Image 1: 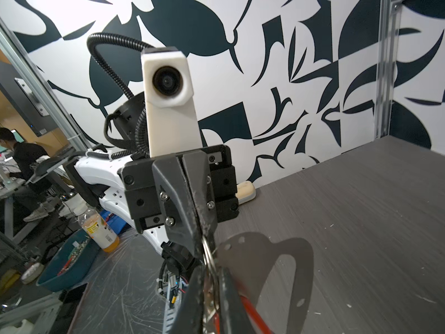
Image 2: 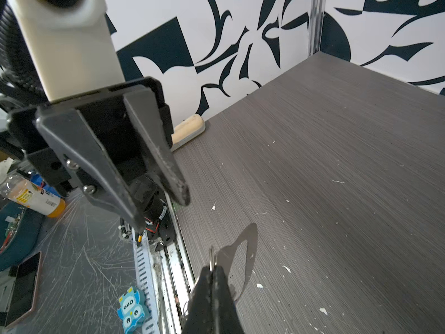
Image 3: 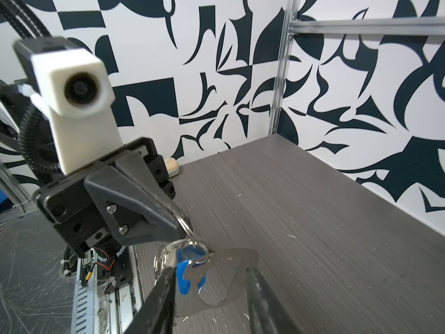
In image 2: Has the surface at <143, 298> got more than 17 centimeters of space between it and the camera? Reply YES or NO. YES.
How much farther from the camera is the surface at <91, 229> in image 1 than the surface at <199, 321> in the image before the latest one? 57.3 centimeters.
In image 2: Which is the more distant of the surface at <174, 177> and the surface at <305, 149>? The surface at <305, 149>.
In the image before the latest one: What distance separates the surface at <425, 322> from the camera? Around 28.3 centimeters.
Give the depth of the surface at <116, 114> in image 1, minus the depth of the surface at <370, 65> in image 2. -42.1 centimeters.
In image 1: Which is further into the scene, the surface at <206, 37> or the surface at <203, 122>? The surface at <203, 122>.
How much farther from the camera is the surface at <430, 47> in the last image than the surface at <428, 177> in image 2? 7.7 centimeters.
